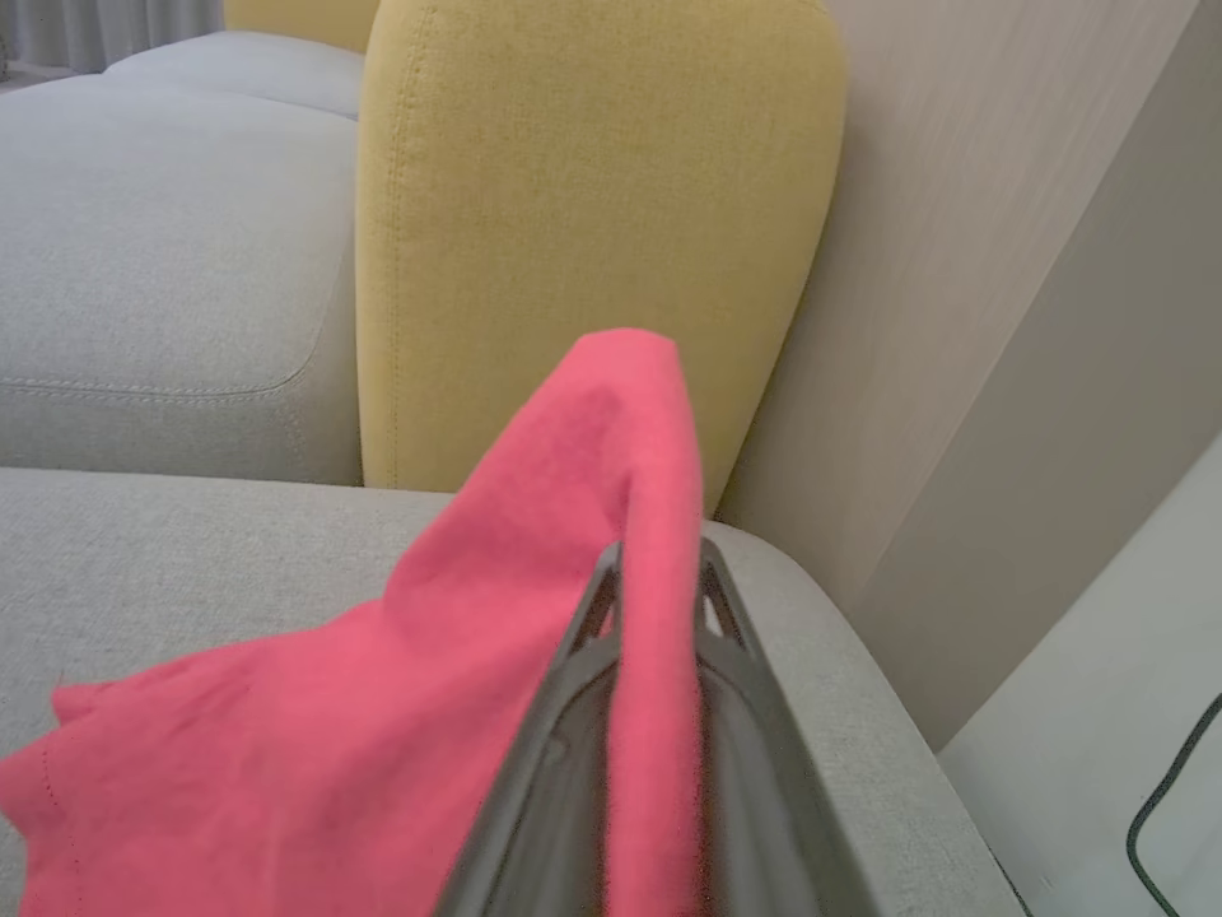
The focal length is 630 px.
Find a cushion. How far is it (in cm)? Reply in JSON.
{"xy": [587, 191], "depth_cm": 36.9}
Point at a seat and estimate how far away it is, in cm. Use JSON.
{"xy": [28, 575], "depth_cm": 24.1}
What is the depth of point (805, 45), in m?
0.366
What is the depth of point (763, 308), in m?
0.448
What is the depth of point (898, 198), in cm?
40.1
